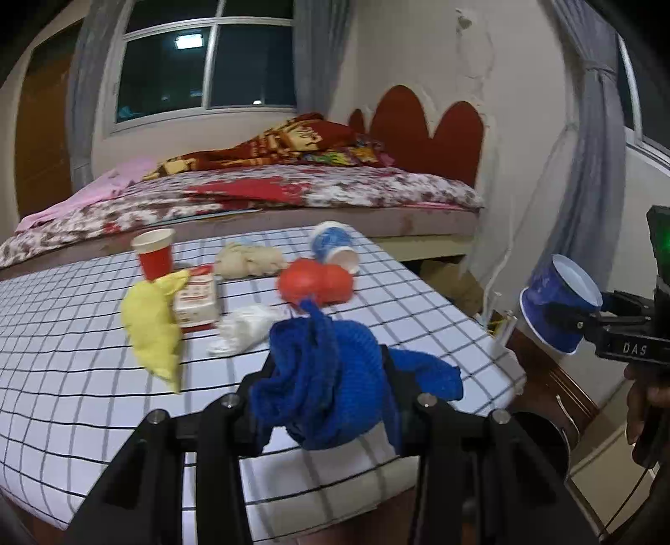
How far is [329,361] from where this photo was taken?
0.083m

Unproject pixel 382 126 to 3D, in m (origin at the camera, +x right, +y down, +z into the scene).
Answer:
(0.365, -1.051, 1.437)

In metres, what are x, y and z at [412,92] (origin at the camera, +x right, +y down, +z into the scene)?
(0.491, -1.116, 1.113)

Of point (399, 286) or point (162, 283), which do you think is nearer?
point (162, 283)

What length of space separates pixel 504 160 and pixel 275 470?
121.7cm

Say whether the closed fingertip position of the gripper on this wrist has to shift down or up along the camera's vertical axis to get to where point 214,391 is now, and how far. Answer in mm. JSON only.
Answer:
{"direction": "down", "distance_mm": 64}

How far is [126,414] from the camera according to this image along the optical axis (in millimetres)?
161

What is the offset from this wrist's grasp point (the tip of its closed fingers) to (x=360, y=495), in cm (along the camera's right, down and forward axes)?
(2.4, 11.9, 1.0)

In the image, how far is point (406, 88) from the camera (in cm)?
114.3

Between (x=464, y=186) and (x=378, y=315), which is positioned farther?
(x=464, y=186)

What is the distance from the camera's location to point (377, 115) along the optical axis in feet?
4.798

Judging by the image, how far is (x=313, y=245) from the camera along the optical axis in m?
0.423

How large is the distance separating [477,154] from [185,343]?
1.205m

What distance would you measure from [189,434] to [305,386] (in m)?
0.043

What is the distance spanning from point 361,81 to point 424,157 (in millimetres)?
1101

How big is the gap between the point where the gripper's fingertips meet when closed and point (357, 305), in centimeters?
21.4

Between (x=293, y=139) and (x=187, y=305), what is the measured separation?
1361 millimetres

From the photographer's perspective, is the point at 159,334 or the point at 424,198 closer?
the point at 159,334

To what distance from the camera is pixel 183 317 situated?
0.847 feet

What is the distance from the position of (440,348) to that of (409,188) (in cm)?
67.3

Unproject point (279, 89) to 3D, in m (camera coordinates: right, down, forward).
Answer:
(-0.399, -1.609, 1.628)

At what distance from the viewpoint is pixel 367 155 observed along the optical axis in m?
1.383

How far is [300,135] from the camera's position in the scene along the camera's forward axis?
51.95 inches

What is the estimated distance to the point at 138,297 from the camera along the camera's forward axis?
0.226 meters

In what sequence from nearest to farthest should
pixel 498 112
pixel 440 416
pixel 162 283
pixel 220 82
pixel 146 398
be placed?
pixel 440 416 < pixel 146 398 < pixel 162 283 < pixel 498 112 < pixel 220 82

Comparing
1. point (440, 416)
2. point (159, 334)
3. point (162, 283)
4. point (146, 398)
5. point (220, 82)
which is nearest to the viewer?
point (440, 416)

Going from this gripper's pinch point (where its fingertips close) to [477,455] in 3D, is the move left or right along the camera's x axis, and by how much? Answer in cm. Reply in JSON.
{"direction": "right", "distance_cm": 4.7}
